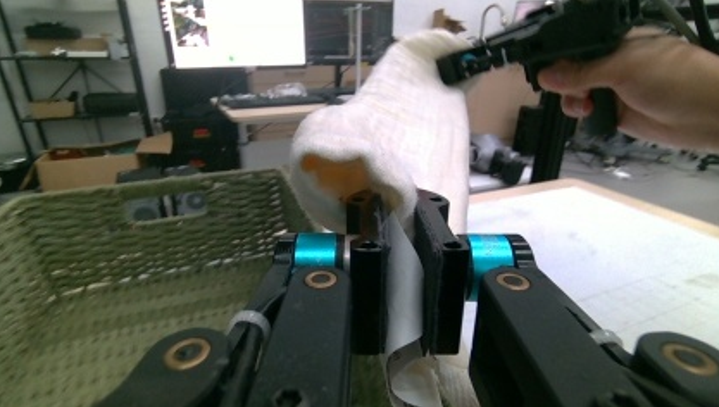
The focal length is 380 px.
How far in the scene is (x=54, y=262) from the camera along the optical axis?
384 mm

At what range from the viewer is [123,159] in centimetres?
223.4

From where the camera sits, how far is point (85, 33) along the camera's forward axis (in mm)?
2497

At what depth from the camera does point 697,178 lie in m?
2.881

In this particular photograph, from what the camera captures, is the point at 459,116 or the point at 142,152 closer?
the point at 459,116

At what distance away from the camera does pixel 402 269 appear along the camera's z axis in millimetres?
88

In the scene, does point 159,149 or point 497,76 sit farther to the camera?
point 497,76

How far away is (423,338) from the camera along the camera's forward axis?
0.281 ft

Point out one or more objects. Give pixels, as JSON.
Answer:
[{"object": "cloth", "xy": [397, 135]}]

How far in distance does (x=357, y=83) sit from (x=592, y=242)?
4.982ft

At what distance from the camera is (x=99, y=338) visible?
0.343 metres

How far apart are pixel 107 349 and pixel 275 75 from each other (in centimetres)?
217.6

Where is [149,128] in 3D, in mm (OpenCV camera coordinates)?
(-1517, -541, 2676)

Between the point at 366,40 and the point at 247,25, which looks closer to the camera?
the point at 247,25

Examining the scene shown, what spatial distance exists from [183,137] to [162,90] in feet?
1.399

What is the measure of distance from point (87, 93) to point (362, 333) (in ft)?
10.813

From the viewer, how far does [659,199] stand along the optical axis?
250.1 centimetres

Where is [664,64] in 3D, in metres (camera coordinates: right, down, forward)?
(0.208, -0.095, 0.254)
